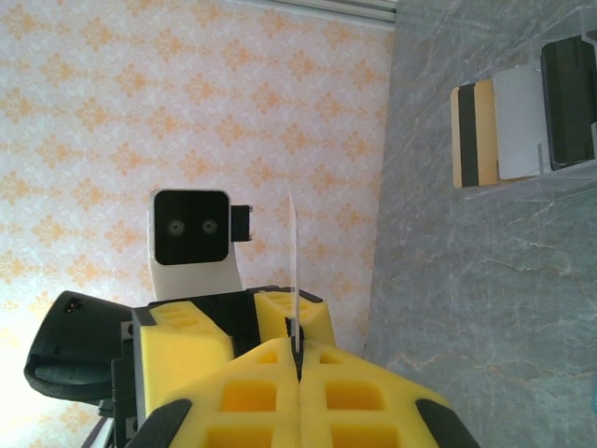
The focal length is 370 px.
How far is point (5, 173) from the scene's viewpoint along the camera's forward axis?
637 millimetres

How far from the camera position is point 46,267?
65.7 cm

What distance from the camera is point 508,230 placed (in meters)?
0.33

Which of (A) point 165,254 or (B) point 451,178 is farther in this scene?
(B) point 451,178

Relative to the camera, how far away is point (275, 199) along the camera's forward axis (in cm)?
71.4

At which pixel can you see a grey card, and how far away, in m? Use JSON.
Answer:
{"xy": [518, 126], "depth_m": 0.258}

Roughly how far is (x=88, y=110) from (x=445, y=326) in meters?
0.68

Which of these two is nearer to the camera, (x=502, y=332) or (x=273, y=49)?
(x=502, y=332)

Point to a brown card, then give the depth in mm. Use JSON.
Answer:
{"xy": [460, 135], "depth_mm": 300}

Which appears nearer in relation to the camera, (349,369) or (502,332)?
(349,369)

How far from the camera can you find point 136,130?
0.67 m

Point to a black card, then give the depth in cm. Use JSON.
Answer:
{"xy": [569, 103], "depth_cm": 22.8}

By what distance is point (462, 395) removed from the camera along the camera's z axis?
0.38m

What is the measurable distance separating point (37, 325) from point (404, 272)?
0.66 meters

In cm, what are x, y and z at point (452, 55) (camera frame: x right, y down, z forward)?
(18.7, -20.5, 44.9)

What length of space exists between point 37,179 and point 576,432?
80.3 centimetres

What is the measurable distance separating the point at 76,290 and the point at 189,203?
0.61 metres

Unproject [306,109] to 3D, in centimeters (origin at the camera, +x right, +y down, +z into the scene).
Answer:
(0.8, -21.7, 71.0)

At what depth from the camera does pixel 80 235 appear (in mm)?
662

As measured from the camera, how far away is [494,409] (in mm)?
333
